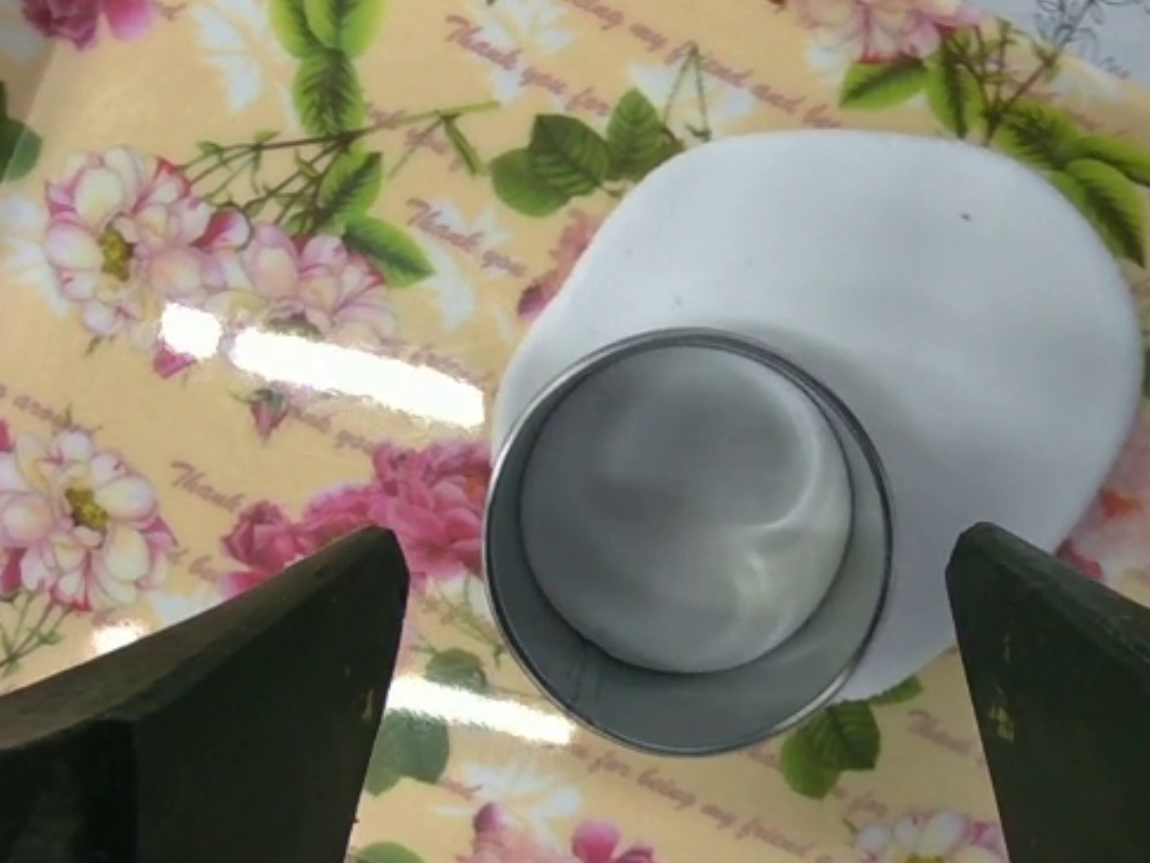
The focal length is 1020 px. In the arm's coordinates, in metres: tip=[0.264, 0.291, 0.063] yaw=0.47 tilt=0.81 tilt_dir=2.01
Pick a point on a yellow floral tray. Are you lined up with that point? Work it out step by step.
Yellow floral tray: pixel (321, 71)
Where the gripper would land if lowered vertically: (670, 502)
Gap right in the picture: about -0.067 m
Gap up in the picture: about 0.083 m
Picture right, in the arm's axes = (cos(yaw), sin(yaw)) = (cos(0.47), sin(0.47)) = (0.892, 0.453)
Picture up, in the arm's axes = (-sin(yaw), cos(yaw)) = (-0.453, 0.892)
Move = gap right * picture right + gap up * picture up = -0.067 * (0.892, 0.453) + 0.083 * (-0.453, 0.892) = (-0.097, 0.044) m
Target = tip + move = (0.264, 0.291) + (-0.097, 0.044) = (0.167, 0.335) m
Length of the move = sqrt((-0.097)^2 + 0.044^2) = 0.107 m
Lined up (within 0.02 m)? 0.107 >= 0.02, so no
